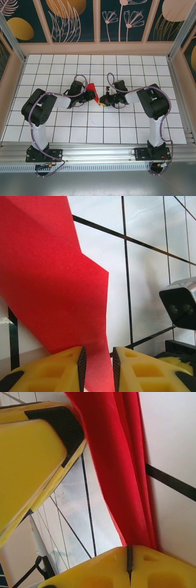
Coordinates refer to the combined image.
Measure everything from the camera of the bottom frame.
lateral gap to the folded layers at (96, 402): 1.3 cm to the left
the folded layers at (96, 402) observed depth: 9.1 cm
